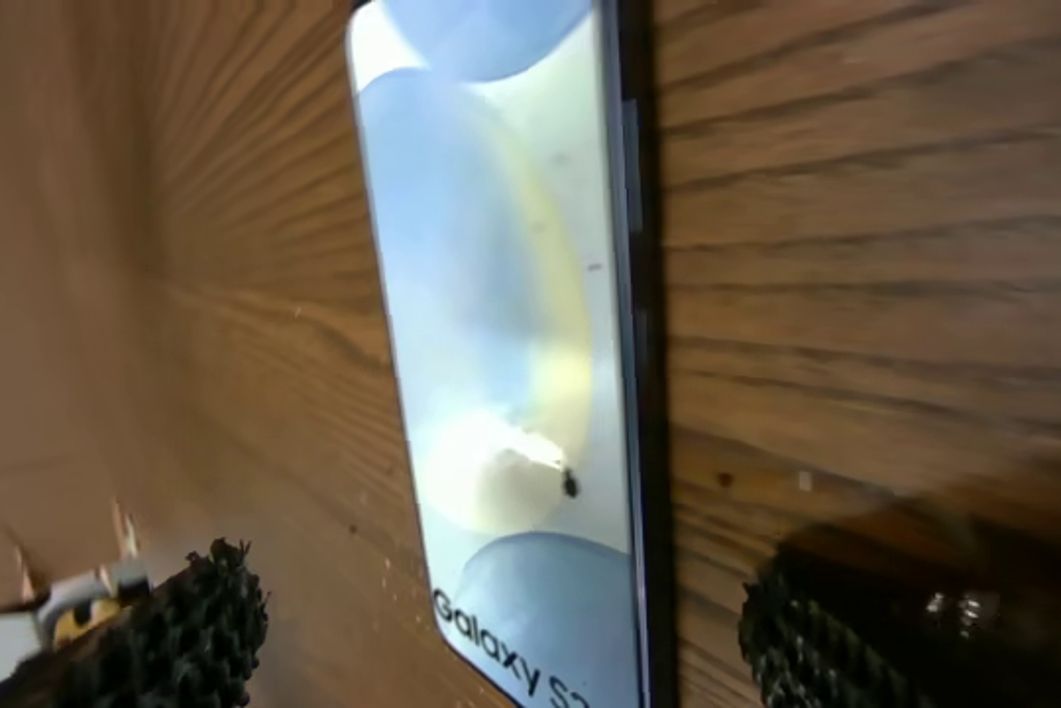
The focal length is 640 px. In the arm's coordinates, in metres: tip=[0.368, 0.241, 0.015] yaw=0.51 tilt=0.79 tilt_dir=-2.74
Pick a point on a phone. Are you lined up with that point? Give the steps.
Phone: pixel (500, 81)
Where the gripper would land if it went straight down: (605, 528)
Gap right in the image ≈ -0.024 m
Gap up in the image ≈ 0.071 m
Image right, in the arm's axes = (cos(yaw), sin(yaw)) = (cos(0.51), sin(0.51)) = (0.873, 0.488)
Image up, in the arm's axes = (-sin(yaw), cos(yaw)) = (-0.488, 0.873)
Move = gap right * image right + gap up * image up = -0.024 * (0.873, 0.488) + 0.071 * (-0.488, 0.873) = (-0.056, 0.050) m
Goal = tip + move = (0.368, 0.241) + (-0.056, 0.050) = (0.312, 0.291) m
Distance to move = sqrt((-0.056)^2 + 0.050^2) = 0.075 m
Lined up (within 0.02 m)? 0.075 >= 0.02, so no
